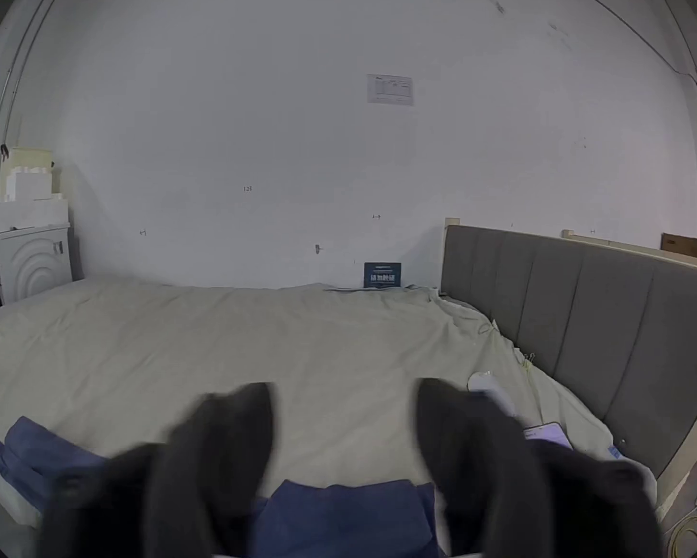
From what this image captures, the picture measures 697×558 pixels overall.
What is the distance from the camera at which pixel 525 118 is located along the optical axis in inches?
43.51

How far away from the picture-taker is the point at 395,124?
112.7 cm

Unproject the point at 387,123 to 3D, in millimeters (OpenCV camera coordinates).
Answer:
(180, -723, 1126)

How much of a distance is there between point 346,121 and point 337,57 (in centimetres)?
36.3

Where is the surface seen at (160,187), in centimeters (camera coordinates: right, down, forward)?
(-98.0, -46.2, 114.4)

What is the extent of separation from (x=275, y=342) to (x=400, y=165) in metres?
0.952

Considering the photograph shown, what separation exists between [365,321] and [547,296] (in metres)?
0.514

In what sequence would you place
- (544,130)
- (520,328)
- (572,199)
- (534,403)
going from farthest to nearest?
(572,199)
(544,130)
(520,328)
(534,403)

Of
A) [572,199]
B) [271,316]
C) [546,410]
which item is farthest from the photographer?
[572,199]

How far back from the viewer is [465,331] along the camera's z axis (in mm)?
704

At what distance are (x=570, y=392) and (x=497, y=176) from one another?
1.157 m

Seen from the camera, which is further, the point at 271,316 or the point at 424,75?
the point at 424,75

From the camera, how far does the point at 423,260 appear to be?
4.176ft

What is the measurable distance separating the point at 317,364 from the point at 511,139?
1.417 m

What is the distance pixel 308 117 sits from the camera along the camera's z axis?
3.633 ft

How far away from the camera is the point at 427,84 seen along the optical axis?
1.075 meters

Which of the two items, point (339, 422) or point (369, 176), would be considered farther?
point (369, 176)

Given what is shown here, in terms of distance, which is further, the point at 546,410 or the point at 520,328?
the point at 520,328

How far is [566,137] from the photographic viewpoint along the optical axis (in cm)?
112.2

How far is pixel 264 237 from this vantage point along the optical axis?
48.23 inches

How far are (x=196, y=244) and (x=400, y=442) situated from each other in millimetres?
1261

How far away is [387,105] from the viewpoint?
3.620 feet

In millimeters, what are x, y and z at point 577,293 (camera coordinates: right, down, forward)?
(429, 34, 394)
